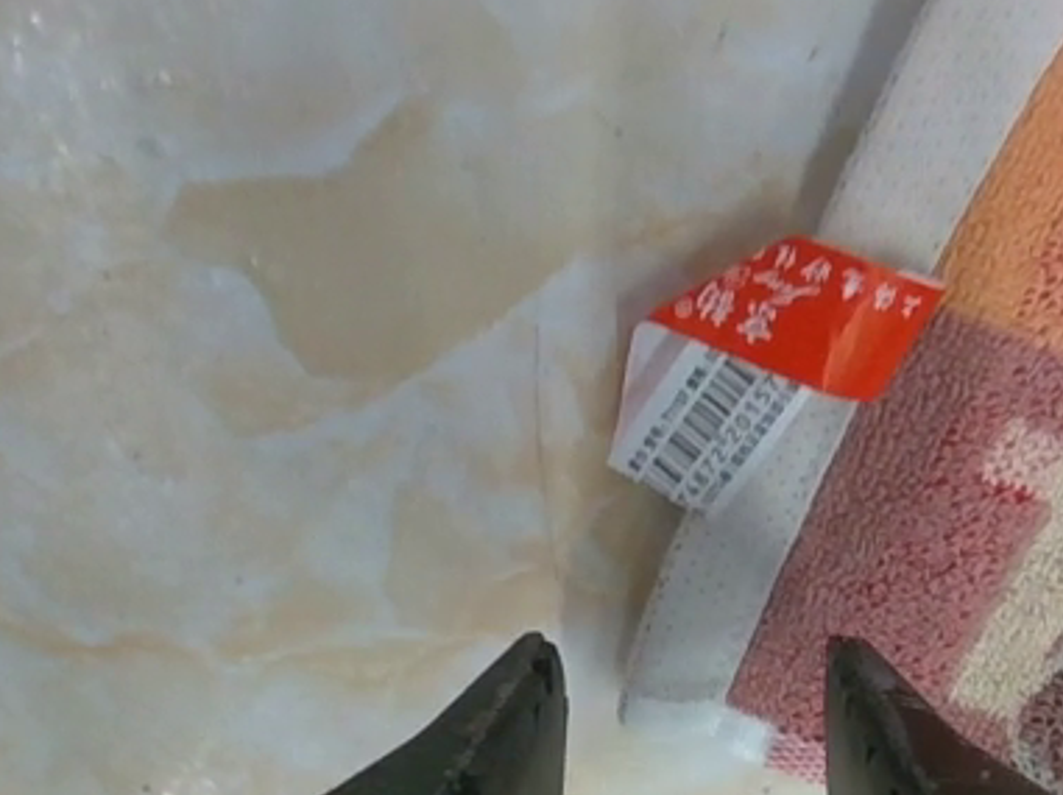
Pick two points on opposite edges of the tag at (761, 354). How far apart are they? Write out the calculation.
Actual span ≈ 4.0 cm
Edge pixels: (612, 460), (884, 269)
Span in the image = √((884 - 612)² + (460 - 269)²) = 332 px
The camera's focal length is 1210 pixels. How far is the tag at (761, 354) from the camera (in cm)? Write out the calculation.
Depth = focal length × actual span / span in the image = 1210 × 4.0 / 332 = 14.6 cm
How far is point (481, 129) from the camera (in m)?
0.131
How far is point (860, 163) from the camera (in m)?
0.136
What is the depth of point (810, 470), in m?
0.154
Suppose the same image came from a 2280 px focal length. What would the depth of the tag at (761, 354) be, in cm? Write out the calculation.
Depth = focal length × actual span / span in the image = 2280 × 4.0 / 332 = 27.5 cm
